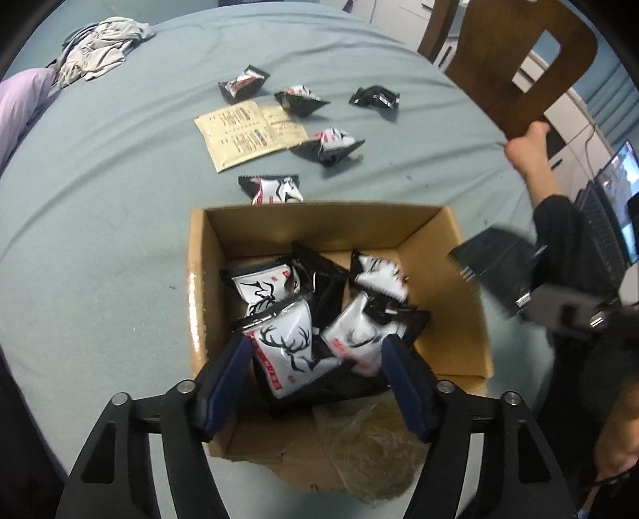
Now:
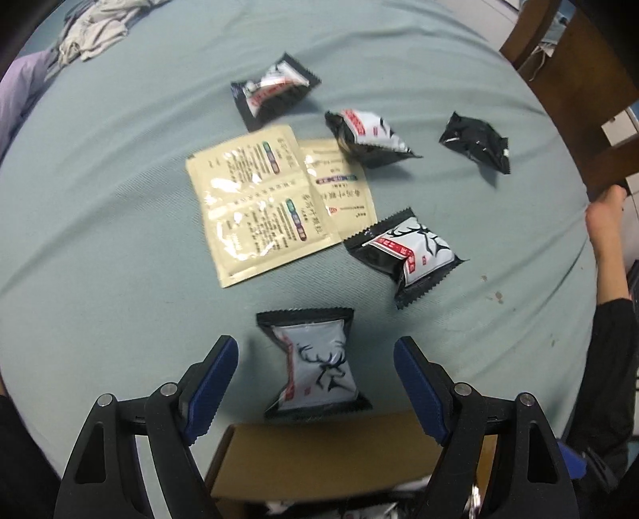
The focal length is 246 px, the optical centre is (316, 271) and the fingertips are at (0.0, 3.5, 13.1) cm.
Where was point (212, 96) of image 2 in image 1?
[205, 91]
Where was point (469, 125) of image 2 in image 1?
[368, 89]
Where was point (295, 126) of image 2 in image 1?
[257, 101]
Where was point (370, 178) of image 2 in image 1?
[302, 120]
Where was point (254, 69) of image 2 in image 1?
[231, 76]
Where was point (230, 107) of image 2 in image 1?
[218, 96]
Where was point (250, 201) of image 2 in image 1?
[234, 131]
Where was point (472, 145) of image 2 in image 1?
[371, 100]
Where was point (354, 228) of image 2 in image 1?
[294, 142]
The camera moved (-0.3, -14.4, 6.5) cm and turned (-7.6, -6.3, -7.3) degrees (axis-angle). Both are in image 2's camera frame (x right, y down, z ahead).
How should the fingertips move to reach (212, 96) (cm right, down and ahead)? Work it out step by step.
Match in image 1: (205, 91)
Lens distortion: too large to triangulate
Estimated depth: about 15.5 cm
Right of the camera: about -8.9 cm
Down from the camera: about -14.9 cm
Offset = (right, down, depth) - fingertips = (-8.9, -14.9, 15.5) - (0.0, 3.5, 13.1) = (-8.9, -18.4, 2.4) cm
Between the fingers? no
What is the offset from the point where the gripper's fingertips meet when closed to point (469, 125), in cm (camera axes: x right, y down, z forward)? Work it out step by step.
Match in image 1: (368, 89)
Lens distortion: too large to triangulate
Estimated depth: about 15.9 cm
Right of the camera: about 13.6 cm
Down from the camera: about -13.1 cm
Offset = (right, down, depth) - fingertips = (13.6, -13.1, 15.9) - (0.0, 3.5, 13.1) = (13.6, -16.6, 2.8) cm
Between the fingers? no
